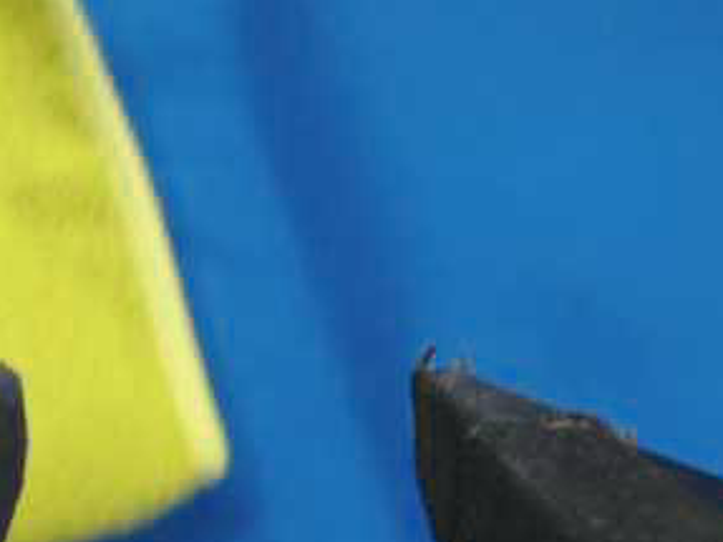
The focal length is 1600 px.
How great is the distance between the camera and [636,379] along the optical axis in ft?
0.771

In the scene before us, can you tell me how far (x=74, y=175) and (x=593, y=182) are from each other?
0.252 feet

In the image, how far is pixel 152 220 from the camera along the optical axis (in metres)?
0.234

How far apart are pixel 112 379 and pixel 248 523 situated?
30 millimetres

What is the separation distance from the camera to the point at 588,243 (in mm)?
239

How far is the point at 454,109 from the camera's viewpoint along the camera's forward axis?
9.61 inches

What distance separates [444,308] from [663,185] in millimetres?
37

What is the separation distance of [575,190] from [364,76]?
0.118 feet

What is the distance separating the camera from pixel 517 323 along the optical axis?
0.237 m

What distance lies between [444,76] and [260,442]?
6.2cm

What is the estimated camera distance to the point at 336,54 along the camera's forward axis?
0.810 ft

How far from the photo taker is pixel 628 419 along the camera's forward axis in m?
0.234

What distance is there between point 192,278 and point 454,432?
104mm

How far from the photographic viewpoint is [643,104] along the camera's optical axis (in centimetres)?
24.4

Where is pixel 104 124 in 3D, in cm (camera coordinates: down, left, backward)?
(-2.2, 3.8, -23.6)

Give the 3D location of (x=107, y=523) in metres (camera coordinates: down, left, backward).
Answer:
(0.036, 0.036, -0.226)

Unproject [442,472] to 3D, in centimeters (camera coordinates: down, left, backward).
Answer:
(1.9, -0.8, -15.2)

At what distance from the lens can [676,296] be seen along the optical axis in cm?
23.7
